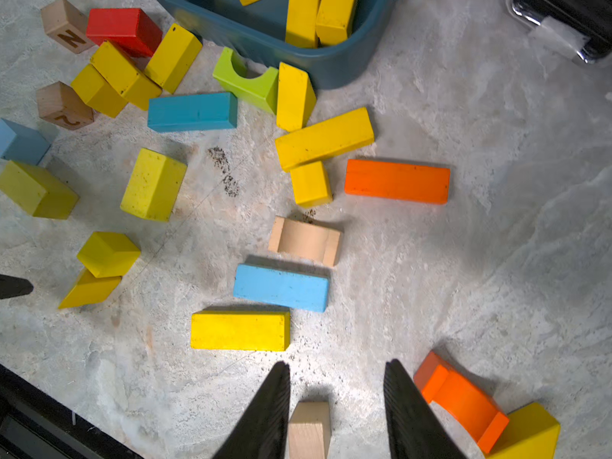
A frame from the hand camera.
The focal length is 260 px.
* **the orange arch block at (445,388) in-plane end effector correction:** 9 centimeters right, 11 centimeters down
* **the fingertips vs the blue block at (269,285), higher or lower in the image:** lower
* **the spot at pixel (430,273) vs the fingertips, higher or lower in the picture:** higher
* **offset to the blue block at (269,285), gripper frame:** 5 centimeters left, 6 centimeters down, 12 centimeters forward
